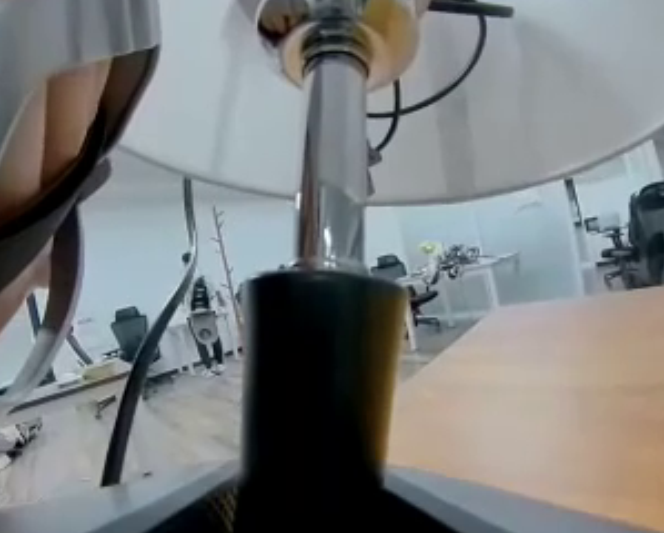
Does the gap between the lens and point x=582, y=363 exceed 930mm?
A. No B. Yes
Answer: A
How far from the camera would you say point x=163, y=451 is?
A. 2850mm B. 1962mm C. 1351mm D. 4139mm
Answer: B
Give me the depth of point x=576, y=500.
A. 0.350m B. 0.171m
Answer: B
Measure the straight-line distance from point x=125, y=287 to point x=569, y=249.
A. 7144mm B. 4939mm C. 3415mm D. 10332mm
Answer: B
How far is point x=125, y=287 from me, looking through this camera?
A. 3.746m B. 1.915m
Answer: A
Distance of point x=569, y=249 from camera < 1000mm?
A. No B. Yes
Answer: A
